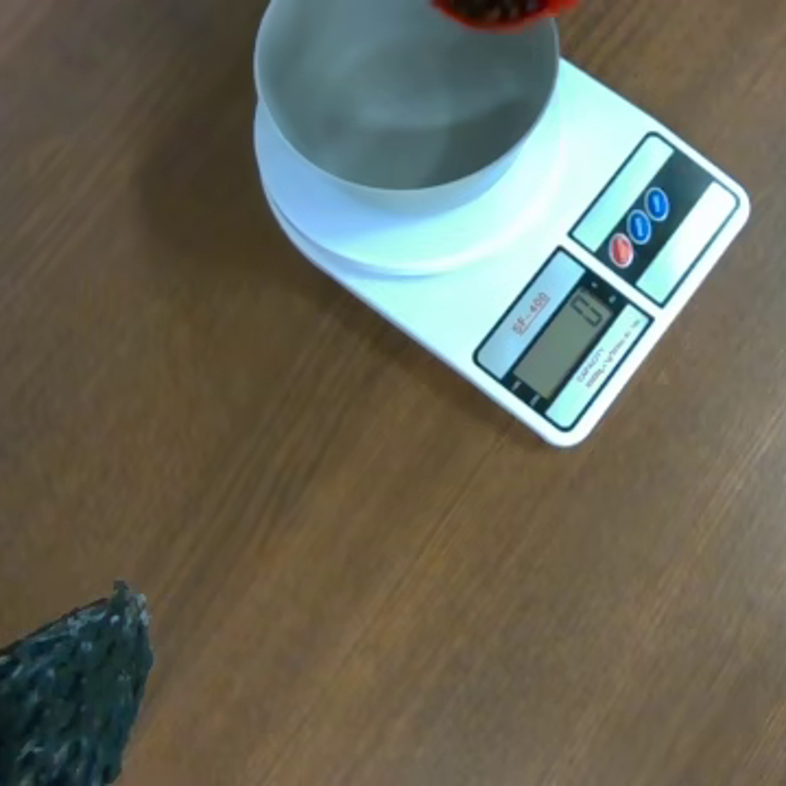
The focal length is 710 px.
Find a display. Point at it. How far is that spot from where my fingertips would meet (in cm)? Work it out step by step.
Where the fingertips would meet: pixel (482, 645), depth ~ 9.5 cm
Display: pixel (568, 337), depth ~ 32.2 cm
Ahead = object depth - fingertip depth = 32.2 - 9.5 = 22.7 cm
Right of the fingertips ~ 3.7 cm
Down from the fingertips ~ -6.0 cm
Distance = sqrt(ahead**2 + right**2 + down**2) = sqrt(22.7**2 + 3.7**2 + (-6.0)**2) = 23.8 cm
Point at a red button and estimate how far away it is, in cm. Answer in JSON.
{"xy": [623, 249], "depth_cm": 32.9}
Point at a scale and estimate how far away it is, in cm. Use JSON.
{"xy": [536, 282], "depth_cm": 32.4}
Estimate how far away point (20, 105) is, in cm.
37.6
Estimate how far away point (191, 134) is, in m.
0.369
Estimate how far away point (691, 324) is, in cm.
34.1
